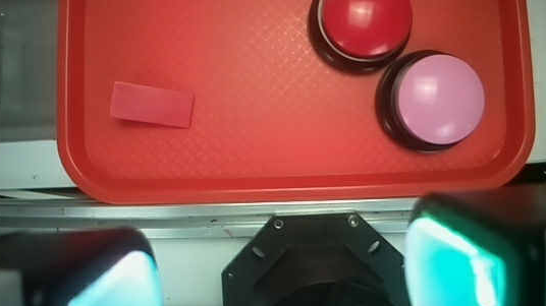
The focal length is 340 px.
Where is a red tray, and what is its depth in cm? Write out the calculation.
Location: (282, 179)
Opposite edges: (58, 41), (529, 41)
Apparent span = 529 - 58 = 471 px
Physical span ≈ 41.1 cm
Depth = focal length × physical span / apparent span = 340 × 41.1 / 471 = 29.7 cm
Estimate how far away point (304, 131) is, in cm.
29.1
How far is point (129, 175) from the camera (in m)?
0.287
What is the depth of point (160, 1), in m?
0.294
